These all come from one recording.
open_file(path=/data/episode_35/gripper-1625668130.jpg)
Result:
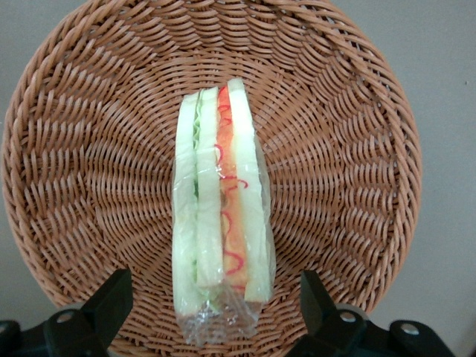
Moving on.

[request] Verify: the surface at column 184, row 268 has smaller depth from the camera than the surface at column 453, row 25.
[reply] yes
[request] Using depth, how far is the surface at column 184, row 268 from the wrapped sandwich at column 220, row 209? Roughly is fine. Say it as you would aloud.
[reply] three centimetres
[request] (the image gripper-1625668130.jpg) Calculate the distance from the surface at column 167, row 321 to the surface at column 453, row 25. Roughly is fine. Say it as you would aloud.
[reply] thirty-four centimetres
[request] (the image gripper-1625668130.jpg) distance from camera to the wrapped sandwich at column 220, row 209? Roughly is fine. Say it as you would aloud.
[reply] fifteen centimetres
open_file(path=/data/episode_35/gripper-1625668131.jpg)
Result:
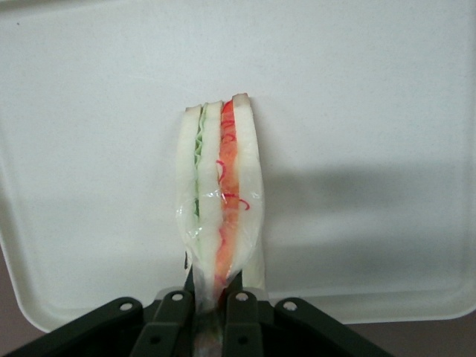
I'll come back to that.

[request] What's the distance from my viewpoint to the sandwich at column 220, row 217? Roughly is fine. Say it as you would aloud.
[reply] fifteen centimetres
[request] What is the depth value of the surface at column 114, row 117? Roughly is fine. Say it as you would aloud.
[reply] twenty-two centimetres
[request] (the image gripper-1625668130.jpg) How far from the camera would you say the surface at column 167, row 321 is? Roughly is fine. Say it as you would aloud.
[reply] twenty-five centimetres
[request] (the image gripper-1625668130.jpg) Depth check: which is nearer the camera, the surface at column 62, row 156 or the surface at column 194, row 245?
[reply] the surface at column 194, row 245
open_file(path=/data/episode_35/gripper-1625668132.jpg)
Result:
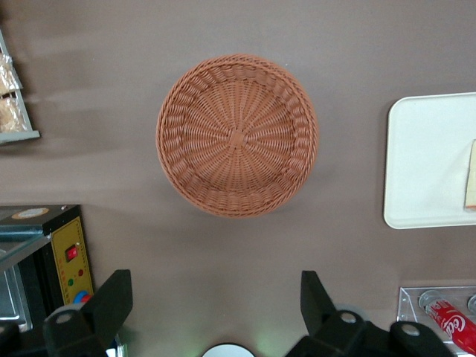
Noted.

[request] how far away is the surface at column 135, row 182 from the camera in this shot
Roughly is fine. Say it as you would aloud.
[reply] sixty centimetres
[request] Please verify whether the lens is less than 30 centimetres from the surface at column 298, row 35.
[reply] no
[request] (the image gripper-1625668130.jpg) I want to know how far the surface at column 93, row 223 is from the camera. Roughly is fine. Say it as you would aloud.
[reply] twenty-five centimetres
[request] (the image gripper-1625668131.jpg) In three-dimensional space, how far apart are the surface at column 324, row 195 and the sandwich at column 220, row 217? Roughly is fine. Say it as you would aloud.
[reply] ten centimetres
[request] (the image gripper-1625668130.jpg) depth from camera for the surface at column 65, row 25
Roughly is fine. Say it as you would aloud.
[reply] eighteen centimetres
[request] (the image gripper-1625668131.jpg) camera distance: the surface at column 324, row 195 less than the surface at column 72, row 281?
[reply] yes
